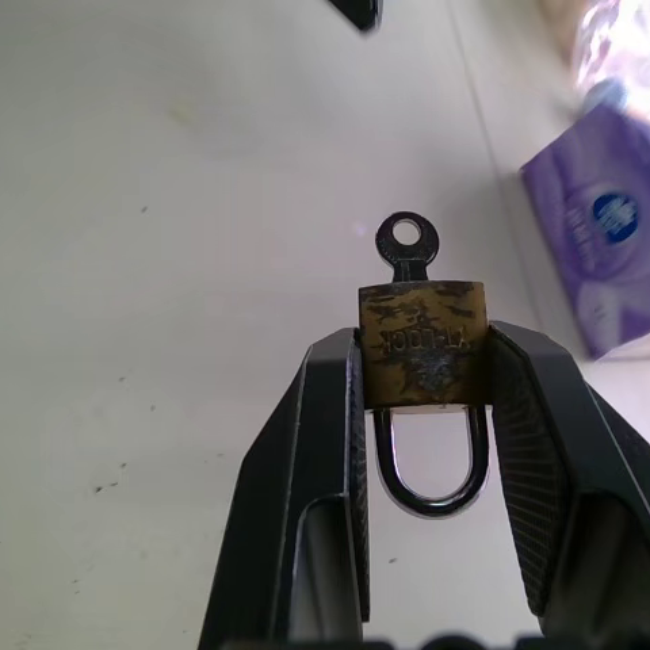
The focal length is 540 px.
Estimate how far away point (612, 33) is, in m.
0.358
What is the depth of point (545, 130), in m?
0.340
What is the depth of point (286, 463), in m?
0.065
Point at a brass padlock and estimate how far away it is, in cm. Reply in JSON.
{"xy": [424, 328], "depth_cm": 9.5}
